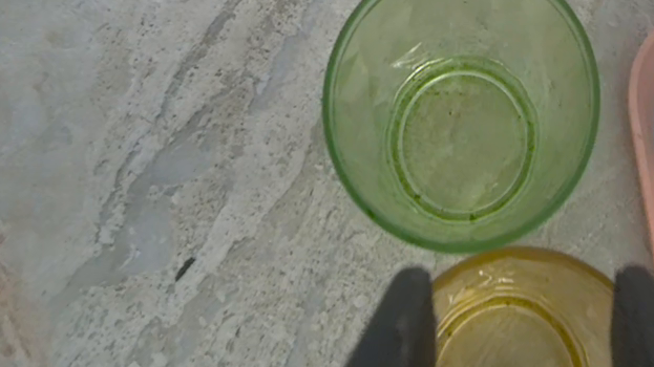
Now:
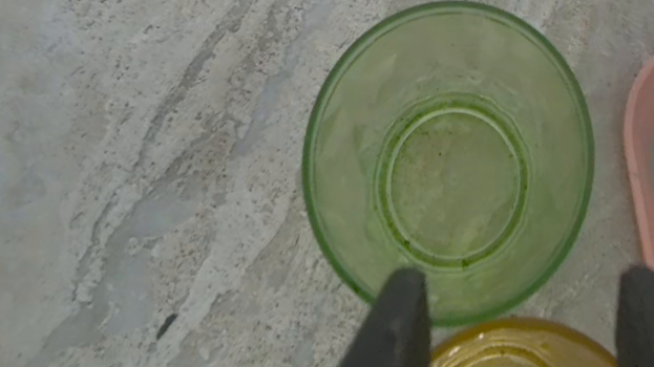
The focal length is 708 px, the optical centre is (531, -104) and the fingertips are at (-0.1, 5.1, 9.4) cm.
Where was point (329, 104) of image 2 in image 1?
[345, 55]
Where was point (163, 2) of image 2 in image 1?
out of view
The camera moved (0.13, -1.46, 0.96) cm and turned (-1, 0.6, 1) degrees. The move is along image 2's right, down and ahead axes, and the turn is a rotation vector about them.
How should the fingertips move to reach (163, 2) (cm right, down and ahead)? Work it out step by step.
Match in image 1: out of view, so can't triangulate
Depth by eye ≈ 26.9 cm
Right of the camera ≈ -14.0 cm
Down from the camera ≈ 3.7 cm
Offset = (right, down, depth) - fingertips = (-14.0, 3.7, 26.9) - (-0.1, 5.1, 9.4) = (-13.9, -1.4, 17.5) cm
Between the fingers? no
